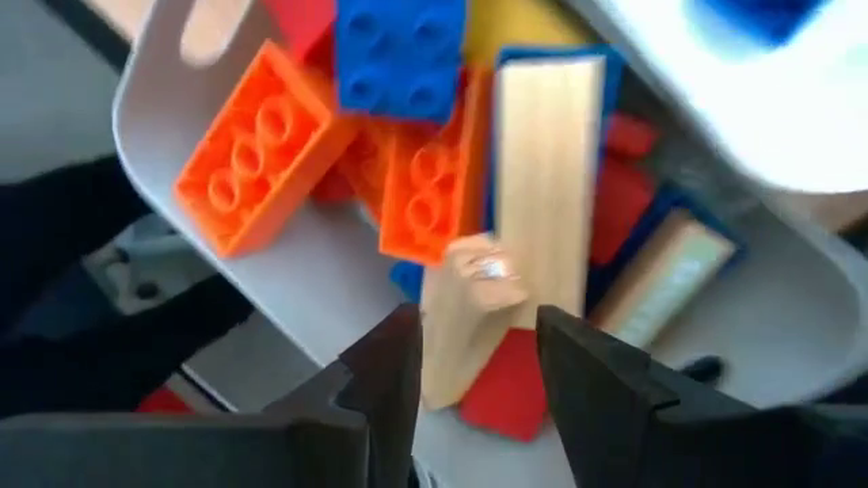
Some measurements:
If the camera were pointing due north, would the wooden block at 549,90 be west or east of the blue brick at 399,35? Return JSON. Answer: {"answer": "east"}
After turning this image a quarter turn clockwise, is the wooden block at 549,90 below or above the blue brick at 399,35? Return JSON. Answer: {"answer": "below"}
